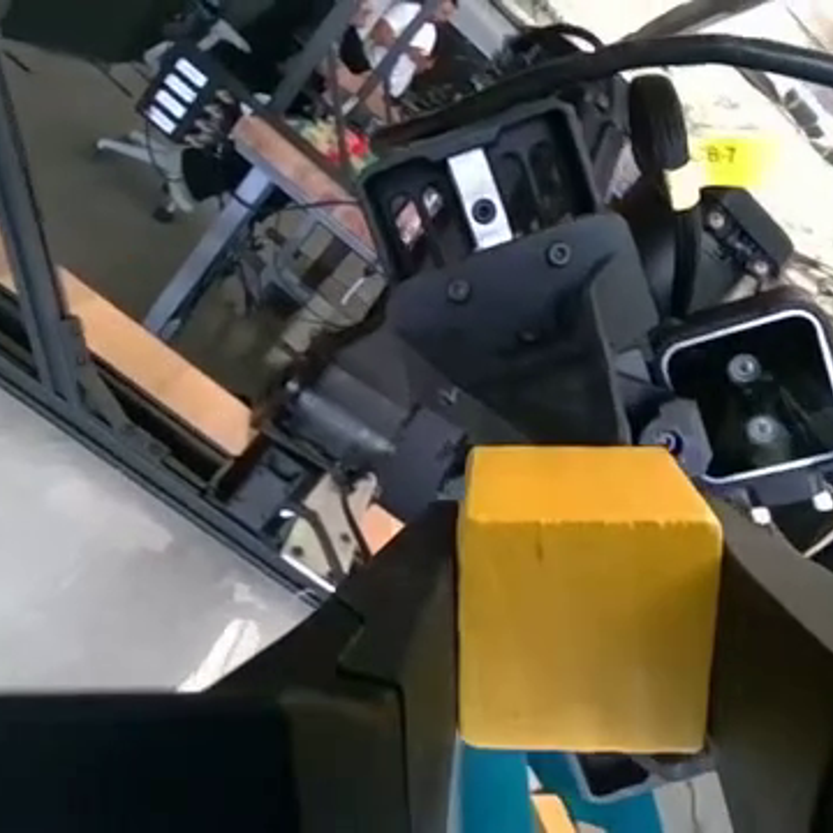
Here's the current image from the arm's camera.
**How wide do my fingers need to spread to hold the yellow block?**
29 millimeters

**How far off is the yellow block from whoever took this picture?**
85 millimeters

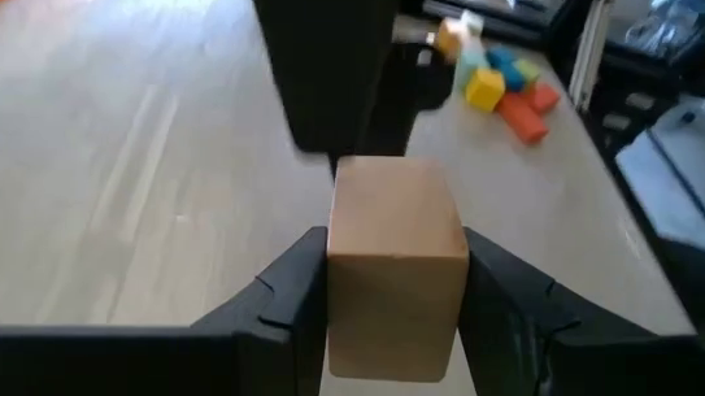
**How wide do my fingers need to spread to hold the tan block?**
29 millimeters

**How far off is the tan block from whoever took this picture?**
85 millimeters

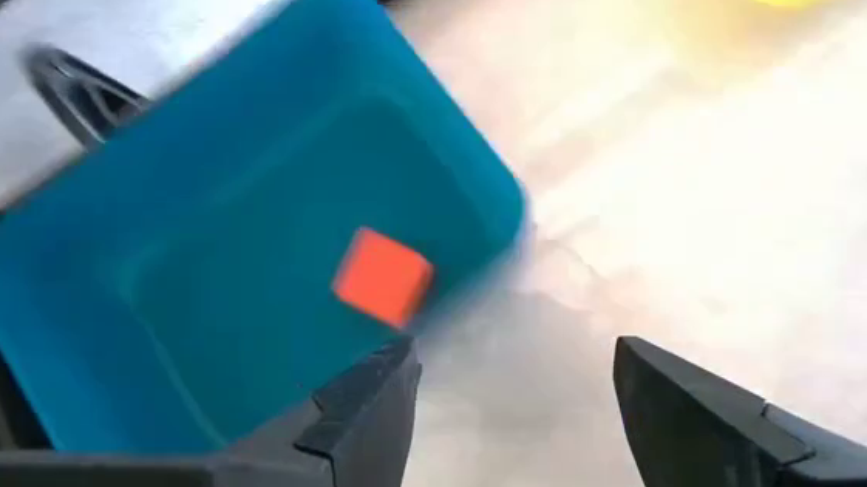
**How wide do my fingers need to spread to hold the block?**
38 millimeters

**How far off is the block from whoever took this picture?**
210 millimeters

